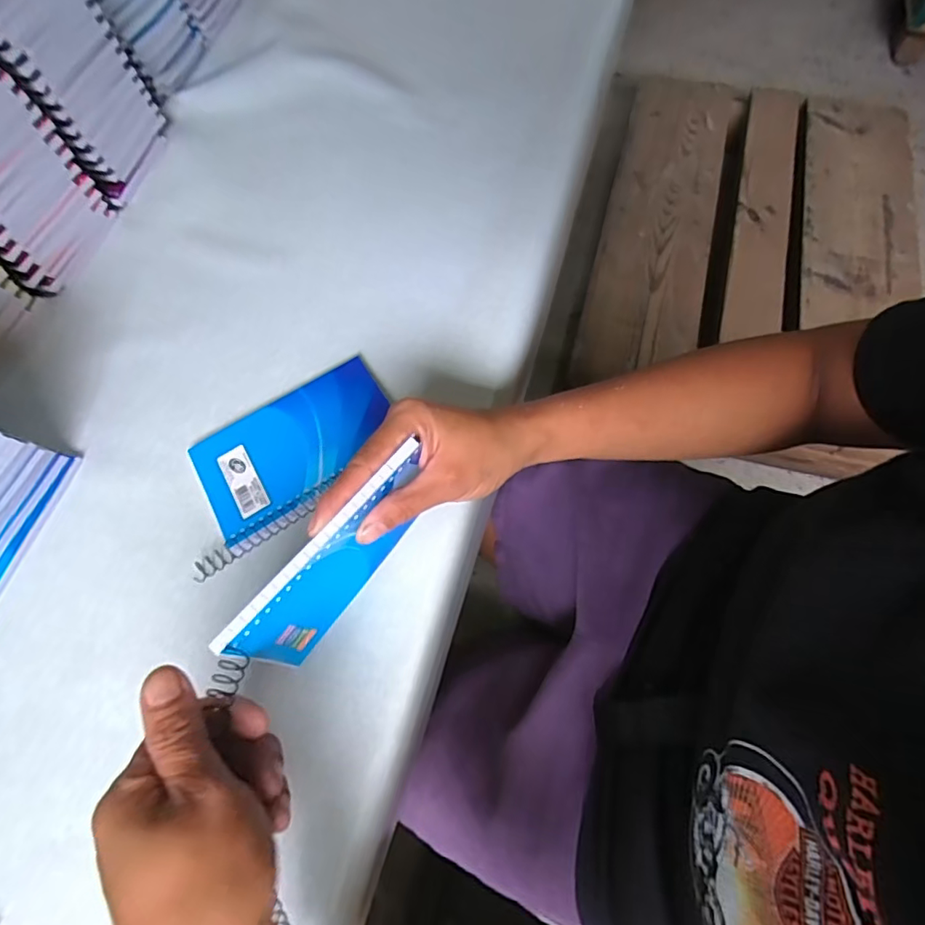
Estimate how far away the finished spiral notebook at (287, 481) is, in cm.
35.7
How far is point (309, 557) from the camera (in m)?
0.281
